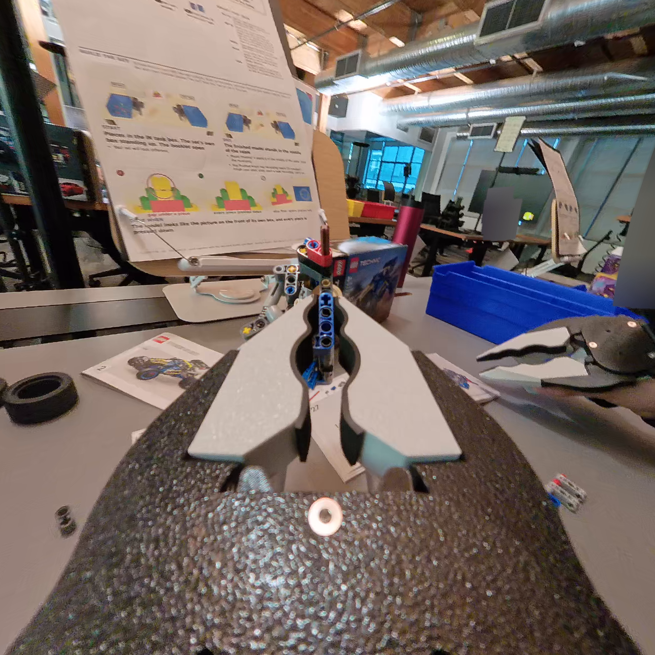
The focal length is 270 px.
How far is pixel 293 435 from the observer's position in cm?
7.0

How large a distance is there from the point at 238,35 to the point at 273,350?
21.04 inches

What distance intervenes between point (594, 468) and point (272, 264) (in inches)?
17.07

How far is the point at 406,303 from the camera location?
2.101 feet

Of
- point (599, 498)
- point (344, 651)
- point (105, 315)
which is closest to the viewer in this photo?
point (344, 651)

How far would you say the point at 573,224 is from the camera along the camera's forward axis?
1.091 meters

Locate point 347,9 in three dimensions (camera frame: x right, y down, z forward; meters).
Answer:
(0.275, -4.316, 3.729)

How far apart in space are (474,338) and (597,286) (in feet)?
1.371

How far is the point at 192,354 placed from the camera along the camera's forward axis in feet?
1.112

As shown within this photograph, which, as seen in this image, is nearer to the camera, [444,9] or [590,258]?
[444,9]

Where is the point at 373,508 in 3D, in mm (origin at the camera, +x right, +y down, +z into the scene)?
(9, 34, 51)

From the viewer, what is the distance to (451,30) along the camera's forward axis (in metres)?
3.316

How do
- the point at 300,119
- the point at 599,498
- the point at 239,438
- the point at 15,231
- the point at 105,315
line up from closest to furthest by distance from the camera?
the point at 239,438 < the point at 599,498 < the point at 105,315 < the point at 300,119 < the point at 15,231

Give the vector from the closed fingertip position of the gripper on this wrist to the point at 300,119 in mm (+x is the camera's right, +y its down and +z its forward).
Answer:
(-43, -318, 287)

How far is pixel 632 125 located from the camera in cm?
469.1

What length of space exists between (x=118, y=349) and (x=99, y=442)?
5.70 inches

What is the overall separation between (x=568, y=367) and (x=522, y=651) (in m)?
0.354

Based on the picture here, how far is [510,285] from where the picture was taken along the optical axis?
0.632 m

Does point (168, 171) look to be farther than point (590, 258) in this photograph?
No

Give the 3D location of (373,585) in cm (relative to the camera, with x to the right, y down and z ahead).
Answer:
(0.7, 4.0, 4.2)

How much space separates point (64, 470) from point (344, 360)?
0.236 metres

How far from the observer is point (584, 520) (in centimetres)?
22.6

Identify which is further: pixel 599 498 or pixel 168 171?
pixel 168 171

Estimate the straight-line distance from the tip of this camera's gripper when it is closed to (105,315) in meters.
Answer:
0.401

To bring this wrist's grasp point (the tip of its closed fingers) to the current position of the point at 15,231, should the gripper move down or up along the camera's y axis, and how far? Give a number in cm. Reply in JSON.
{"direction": "up", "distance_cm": 36.5}

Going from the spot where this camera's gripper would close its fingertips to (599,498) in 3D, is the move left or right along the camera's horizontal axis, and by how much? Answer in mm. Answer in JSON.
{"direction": "right", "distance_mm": 245}

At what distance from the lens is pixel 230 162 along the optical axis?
1.242 ft
